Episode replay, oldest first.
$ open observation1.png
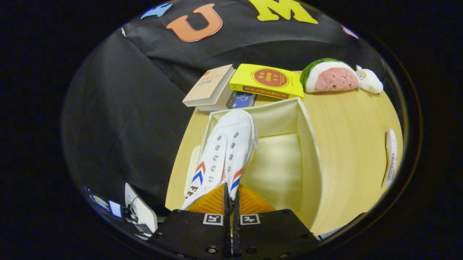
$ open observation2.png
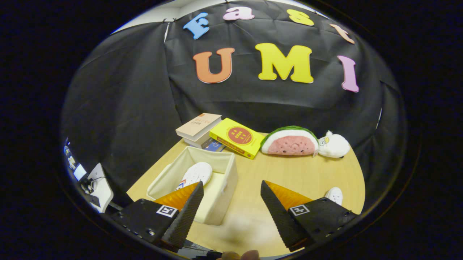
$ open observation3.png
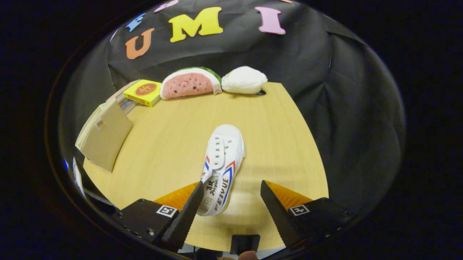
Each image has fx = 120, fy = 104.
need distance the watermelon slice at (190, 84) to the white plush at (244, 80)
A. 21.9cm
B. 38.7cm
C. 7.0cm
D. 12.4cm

A

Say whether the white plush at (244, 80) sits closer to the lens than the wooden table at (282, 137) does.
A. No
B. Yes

A

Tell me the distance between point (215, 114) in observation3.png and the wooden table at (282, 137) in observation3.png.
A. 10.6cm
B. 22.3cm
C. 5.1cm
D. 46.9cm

B

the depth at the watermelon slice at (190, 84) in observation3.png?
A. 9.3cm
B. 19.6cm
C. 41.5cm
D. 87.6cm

C

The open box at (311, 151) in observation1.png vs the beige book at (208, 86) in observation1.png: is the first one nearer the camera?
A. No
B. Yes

B

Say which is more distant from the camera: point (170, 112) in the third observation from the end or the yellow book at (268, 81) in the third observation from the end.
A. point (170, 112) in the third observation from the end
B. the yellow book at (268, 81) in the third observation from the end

A

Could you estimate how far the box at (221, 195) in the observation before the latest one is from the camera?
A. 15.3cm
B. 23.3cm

B

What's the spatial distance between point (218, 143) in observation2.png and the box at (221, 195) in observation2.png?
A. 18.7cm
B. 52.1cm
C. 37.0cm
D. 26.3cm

C

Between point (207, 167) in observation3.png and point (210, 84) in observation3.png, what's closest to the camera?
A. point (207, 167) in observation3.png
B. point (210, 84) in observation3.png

A

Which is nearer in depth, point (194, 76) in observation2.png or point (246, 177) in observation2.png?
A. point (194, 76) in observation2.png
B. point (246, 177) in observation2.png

B

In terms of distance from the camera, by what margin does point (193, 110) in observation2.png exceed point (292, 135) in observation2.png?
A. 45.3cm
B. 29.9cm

A

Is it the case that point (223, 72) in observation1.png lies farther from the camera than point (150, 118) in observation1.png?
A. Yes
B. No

B

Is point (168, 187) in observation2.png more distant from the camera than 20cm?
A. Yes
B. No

A

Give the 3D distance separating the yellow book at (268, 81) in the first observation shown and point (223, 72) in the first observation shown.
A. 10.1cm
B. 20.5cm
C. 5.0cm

B

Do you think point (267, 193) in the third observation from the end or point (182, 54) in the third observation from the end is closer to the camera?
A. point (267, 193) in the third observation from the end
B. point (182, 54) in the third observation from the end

A

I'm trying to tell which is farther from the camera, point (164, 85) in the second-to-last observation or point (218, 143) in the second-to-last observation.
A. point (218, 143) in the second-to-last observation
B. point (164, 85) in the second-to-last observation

B

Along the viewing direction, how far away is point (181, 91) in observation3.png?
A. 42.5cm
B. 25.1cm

A

